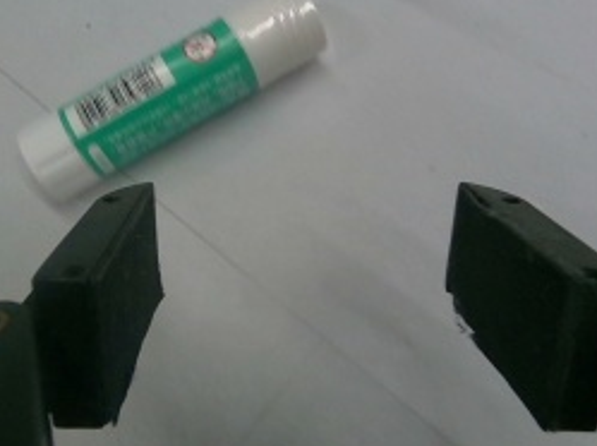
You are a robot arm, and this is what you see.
### Please check if the glue stick at (257, 41)'s width goes beyond 3.4 cm.
No

### Depth reading at the glue stick at (257, 41), in centimetres?
15.4 cm

